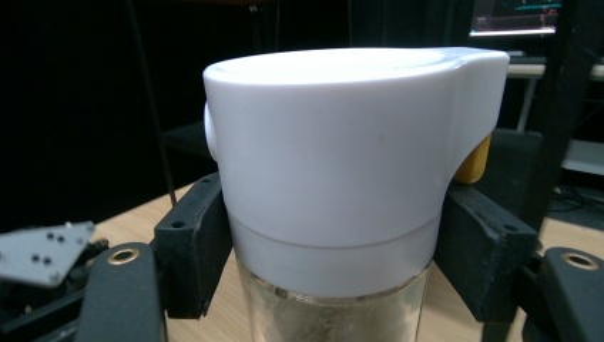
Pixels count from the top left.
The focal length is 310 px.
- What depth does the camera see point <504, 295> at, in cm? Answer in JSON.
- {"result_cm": 6.9}
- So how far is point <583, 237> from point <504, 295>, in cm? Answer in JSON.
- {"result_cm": 41.8}
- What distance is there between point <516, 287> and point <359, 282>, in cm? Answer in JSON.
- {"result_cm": 3.4}
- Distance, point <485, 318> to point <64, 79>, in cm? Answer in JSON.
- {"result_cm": 105.5}
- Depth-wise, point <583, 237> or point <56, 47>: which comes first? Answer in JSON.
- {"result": "point <583, 237>"}
